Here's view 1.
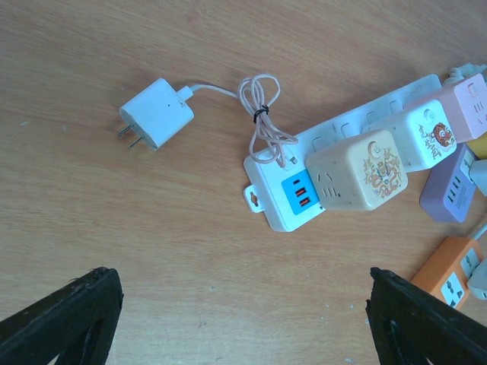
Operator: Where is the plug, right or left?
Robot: left
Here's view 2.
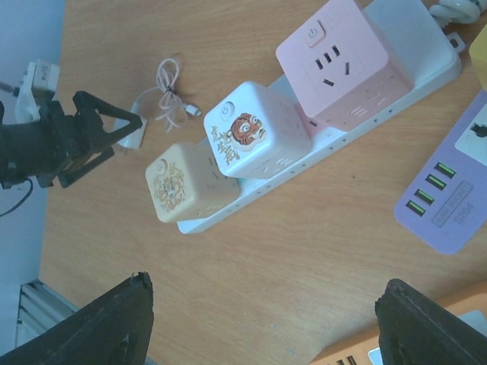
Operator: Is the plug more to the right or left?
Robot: right
